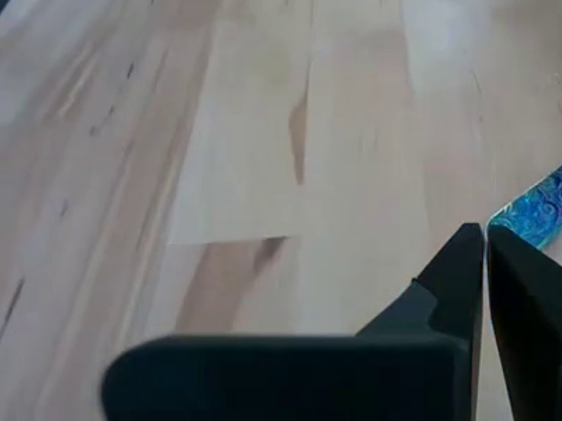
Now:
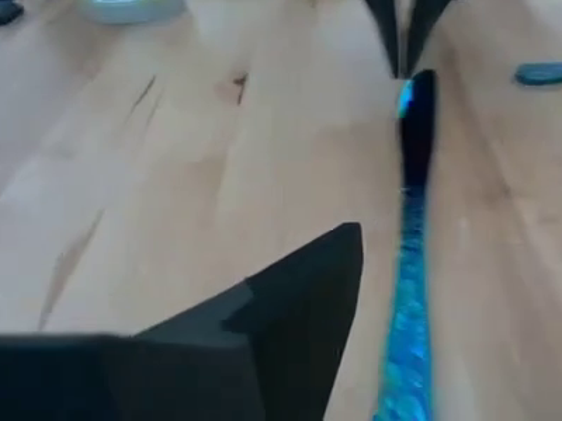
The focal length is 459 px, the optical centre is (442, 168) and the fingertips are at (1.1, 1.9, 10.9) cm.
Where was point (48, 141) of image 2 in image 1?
[224, 4]
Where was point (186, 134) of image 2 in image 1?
[355, 6]
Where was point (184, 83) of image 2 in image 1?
out of view
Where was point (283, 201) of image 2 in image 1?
[474, 83]
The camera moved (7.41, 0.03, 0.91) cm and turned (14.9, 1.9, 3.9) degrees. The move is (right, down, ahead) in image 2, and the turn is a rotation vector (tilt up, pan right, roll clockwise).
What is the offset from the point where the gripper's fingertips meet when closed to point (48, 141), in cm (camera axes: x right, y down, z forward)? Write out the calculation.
In image 1: (224, 4)
Lens distortion: small
Corrected for the turn = (224, 4) rotated by (-14.9, -1.9, -3.9) degrees = (211, 143)
Shift in x = 211 − 48 = 163 px
Pixels from centre = 211 − 442 = -231 px
Depth = (focal length × move right − pixels from centre × move ahead) / shift = (459 × 7.41 − (-231) × 0.91) / 163 = (3401.19 − (-210.21)) / 163 = 3611.4 / 163 = 22.2 cm
Right of the camera ≈ -19.3 cm
Down from the camera ≈ -1.3 cm
From the fingertips = (right, down, depth) − fingertips = (-19.3, -1.3, 22.2) − (1.1, 1.9, 10.9) = (-20.4, -3.2, 11.3) cm
Between the fingers? no
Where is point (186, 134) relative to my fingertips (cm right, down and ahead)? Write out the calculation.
In image 1: (355, 6)
Lens distortion: small
Corrected for the turn = (355, 6) rotated by (-14.9, -1.9, -3.9) degrees = (338, 137)
Shift in x = 338 − 186 = 152 px
Pixels from centre = 338 − 442 = -104 px
Depth = (focal length × move right − pixels from centre × move ahead) / shift = (459 × 7.41 − (-104) × 0.91) / 152 = (3401.19 − (-94.64)) / 152 = 3495.83 / 152 = 23.0 cm
Right of the camera = (x − centre x) × depth / focal length = (186 − 442) × 23.0 / 459 = -12.8 cm
Down from the camera = (y − centre y) × depth / focal length = (134 − 168) × 23.0 / 459 = -1.7 cm
From the fingertips = (right, down, depth) − fingertips = (-12.8, -1.7, 23.0) − (1.1, 1.9, 10.9) = (-13.9, -3.6, 12.1) cm
Between the fingers? no
